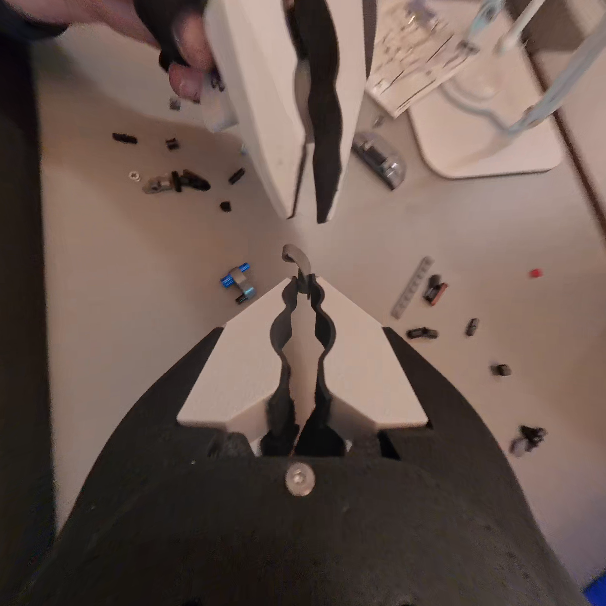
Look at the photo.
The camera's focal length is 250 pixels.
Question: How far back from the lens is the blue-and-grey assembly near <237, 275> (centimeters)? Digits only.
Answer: 18.7

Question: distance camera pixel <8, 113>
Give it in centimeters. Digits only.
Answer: 18.4

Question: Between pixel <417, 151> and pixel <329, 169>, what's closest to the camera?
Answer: pixel <329, 169>

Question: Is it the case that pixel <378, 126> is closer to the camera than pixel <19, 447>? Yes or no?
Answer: No.

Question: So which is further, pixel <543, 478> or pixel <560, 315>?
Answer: pixel <560, 315>

